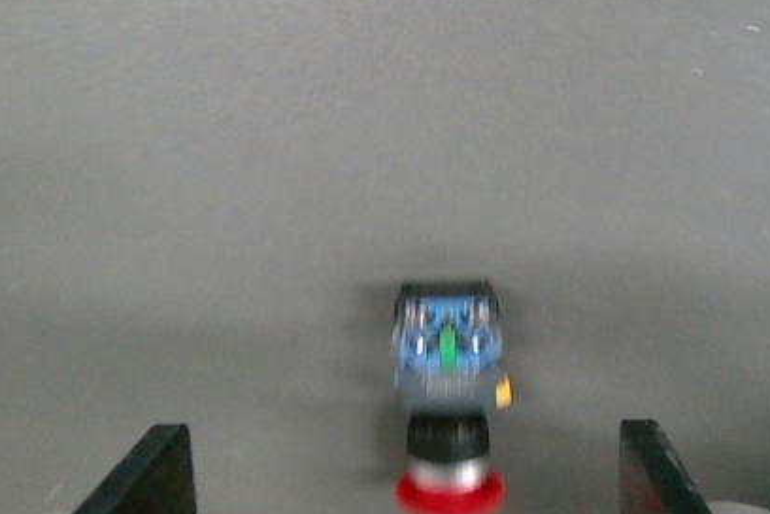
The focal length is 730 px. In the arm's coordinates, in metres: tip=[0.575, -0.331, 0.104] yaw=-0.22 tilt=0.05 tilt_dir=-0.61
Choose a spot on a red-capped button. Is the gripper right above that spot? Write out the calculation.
Red-capped button: pixel (450, 394)
Spot straight below the gripper: (413, 351)
Gap right in the picture ≈ 0.012 m
Gap up in the picture ≈ -0.015 m
Picture right, in the arm's axes = (cos(yaw), sin(yaw)) = (cos(-0.22), sin(-0.22)) = (0.976, -0.218)
Picture up, in the arm's axes = (-sin(yaw), cos(yaw)) = (0.218, 0.976)
Move = gap right × picture right + gap up × picture up = 0.012 × (0.976, -0.218) + (-0.015) × (0.218, 0.976) = (0.008, -0.017) m
New position = tip + move = (0.575, -0.331) + (0.008, -0.017) = (0.583, -0.348) m
Distance to move = √(0.008² + (-0.017)²) = 0.019 m
Lined up (within 0.02 m)? 0.019 < 0.02, so yes
